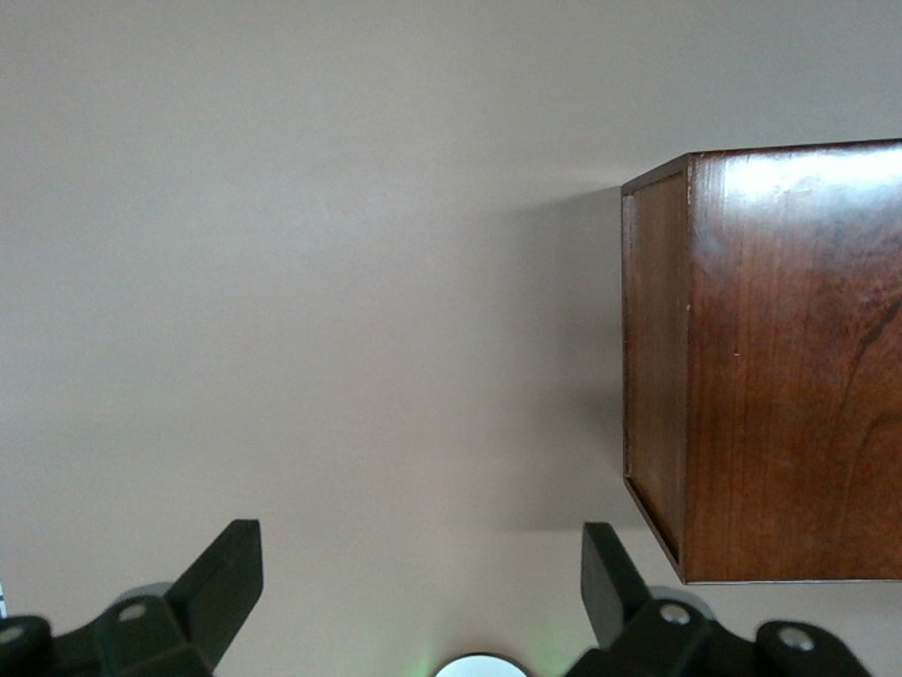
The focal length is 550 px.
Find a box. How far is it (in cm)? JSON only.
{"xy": [788, 367], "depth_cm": 41.4}
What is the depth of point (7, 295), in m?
0.668
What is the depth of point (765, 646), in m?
0.096
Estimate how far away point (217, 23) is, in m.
0.601
